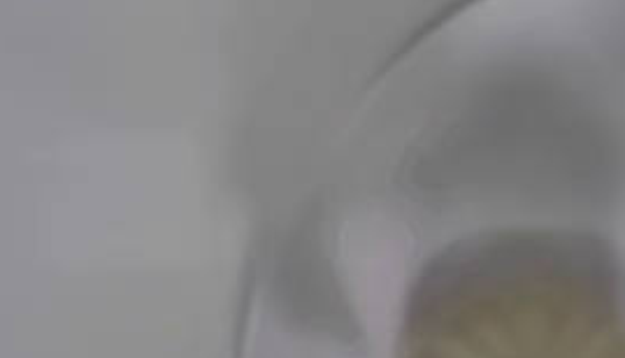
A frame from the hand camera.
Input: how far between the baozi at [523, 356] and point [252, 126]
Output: Approximately 0.122 meters.
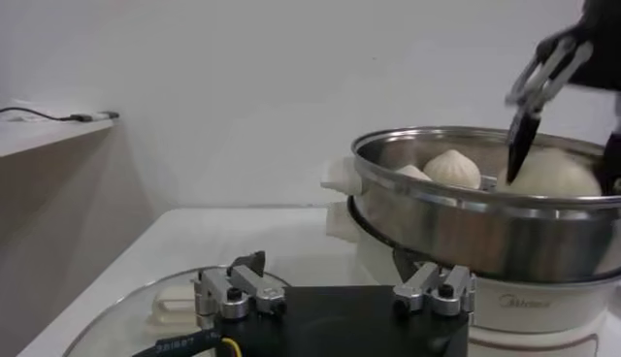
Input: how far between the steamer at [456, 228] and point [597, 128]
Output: Approximately 0.660 meters.
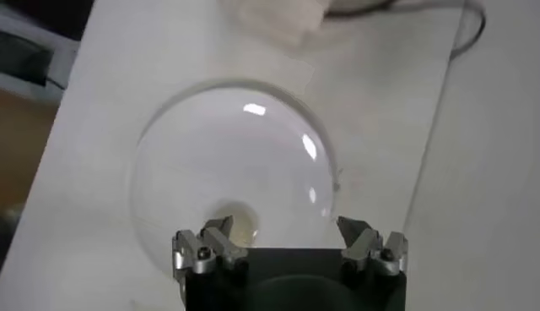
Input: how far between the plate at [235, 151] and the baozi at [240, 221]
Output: Approximately 0.109 meters.
